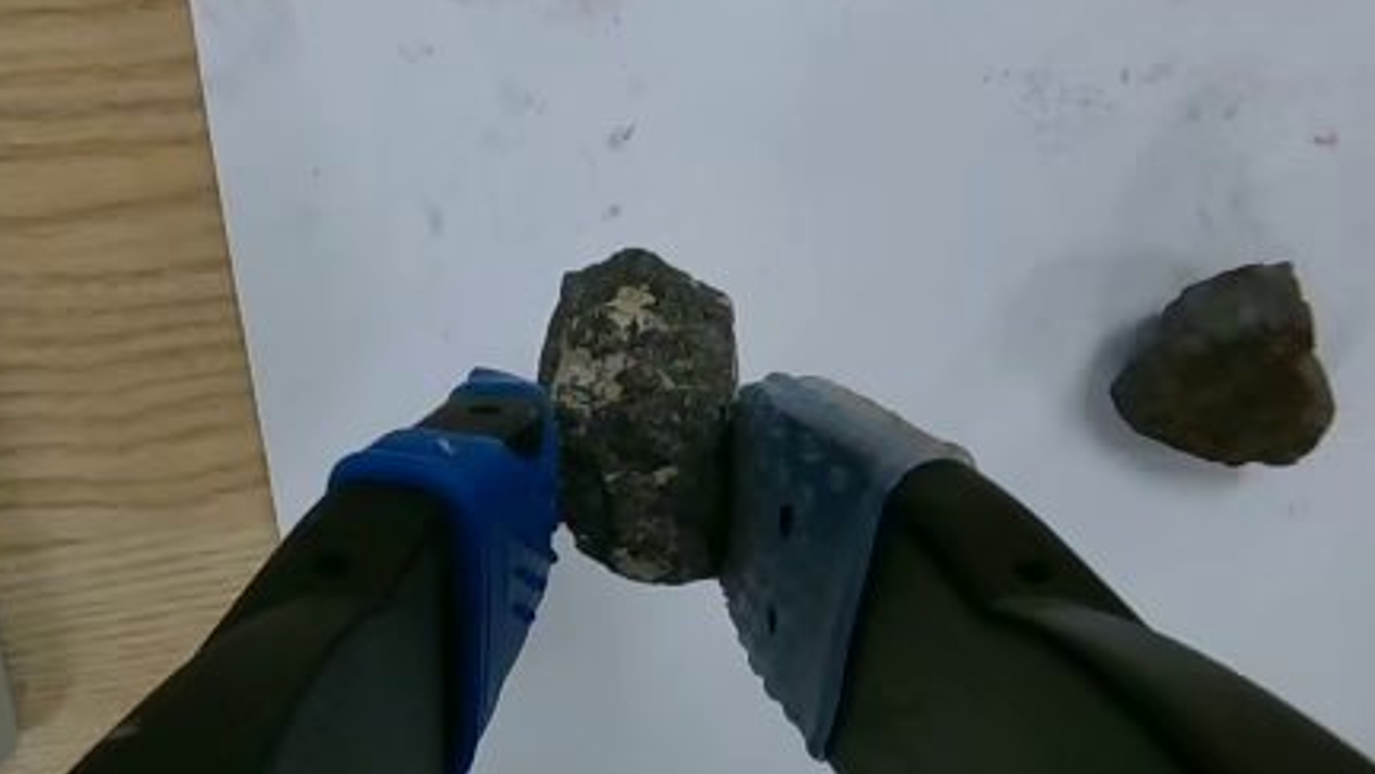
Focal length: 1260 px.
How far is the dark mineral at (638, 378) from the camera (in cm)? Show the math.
Physical size: about 3.7 cm
Endpoints: (638, 250), (638, 578)
Apparent size = 578 - 250 = 328 px
Distance = focal length * physical size / apparent size = 1260 * 3.7 / 328 = 14.2 cm
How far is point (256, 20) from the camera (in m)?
0.155
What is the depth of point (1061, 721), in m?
0.088
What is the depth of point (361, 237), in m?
0.160
